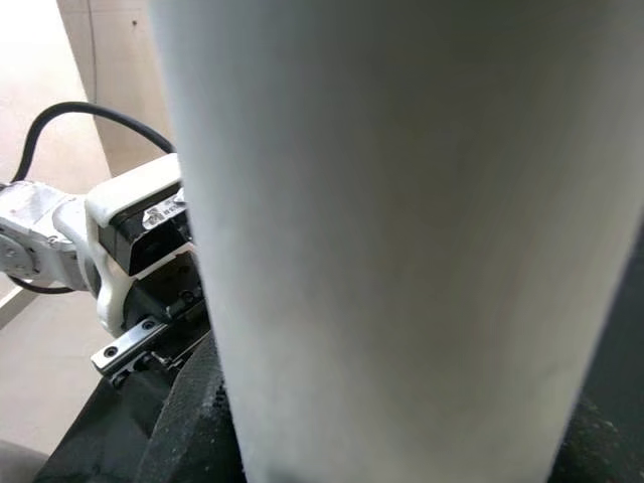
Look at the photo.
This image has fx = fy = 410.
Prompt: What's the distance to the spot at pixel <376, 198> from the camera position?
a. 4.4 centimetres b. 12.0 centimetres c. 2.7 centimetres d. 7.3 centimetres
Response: a

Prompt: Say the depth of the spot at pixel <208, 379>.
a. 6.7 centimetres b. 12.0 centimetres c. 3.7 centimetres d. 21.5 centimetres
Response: a

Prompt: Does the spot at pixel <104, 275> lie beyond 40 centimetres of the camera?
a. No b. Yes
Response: a

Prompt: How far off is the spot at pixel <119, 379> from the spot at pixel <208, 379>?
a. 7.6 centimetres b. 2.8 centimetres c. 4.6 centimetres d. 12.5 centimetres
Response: d

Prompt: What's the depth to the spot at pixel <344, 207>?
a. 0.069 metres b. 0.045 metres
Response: b

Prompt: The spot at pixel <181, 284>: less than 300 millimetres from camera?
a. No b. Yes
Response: b

